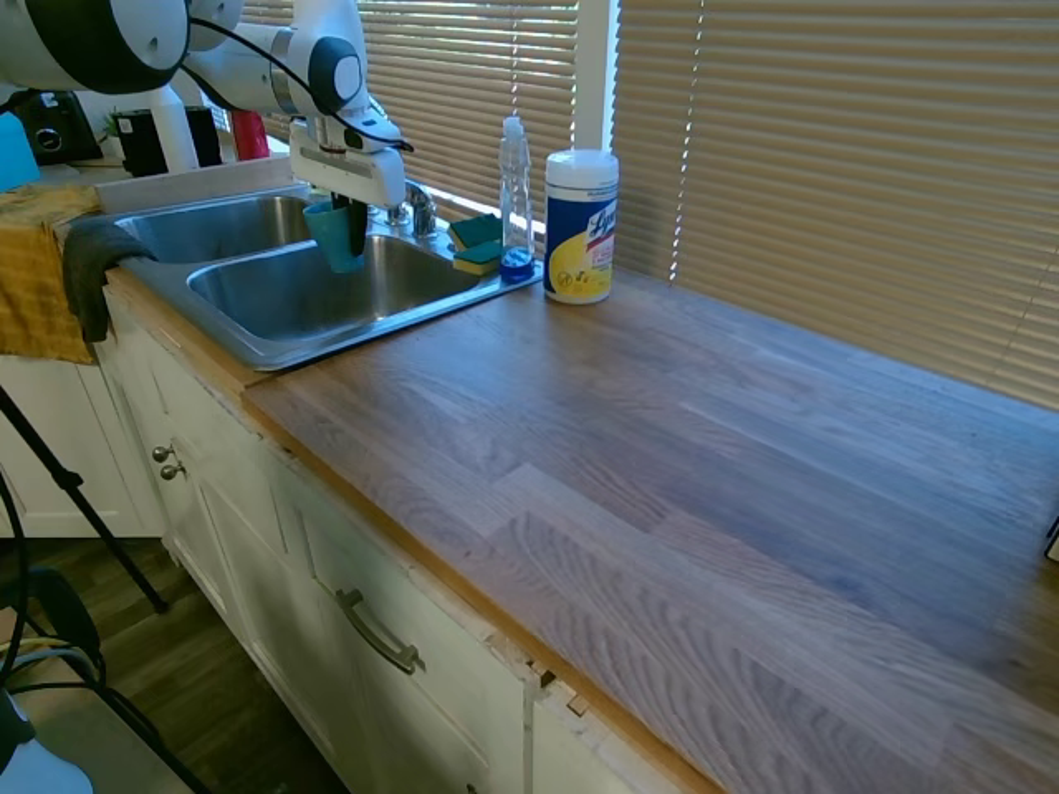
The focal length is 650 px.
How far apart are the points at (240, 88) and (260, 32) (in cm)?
6.7
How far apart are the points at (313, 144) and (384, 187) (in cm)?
14.1
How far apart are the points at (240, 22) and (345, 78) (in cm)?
11.6
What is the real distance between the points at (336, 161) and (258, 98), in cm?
14.5
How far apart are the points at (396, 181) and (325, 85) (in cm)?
15.5
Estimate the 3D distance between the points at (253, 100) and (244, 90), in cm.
2.0
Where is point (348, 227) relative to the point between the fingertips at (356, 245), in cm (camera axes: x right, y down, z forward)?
-0.5, -2.0, -2.7
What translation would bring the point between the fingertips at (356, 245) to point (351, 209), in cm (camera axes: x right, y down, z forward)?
0.7, -4.0, -5.2
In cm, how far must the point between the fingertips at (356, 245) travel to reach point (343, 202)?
7.0
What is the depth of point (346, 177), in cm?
88.9
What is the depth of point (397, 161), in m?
0.852
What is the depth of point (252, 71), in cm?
71.6
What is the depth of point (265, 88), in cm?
73.0
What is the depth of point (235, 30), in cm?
70.4
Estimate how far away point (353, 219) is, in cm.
93.5
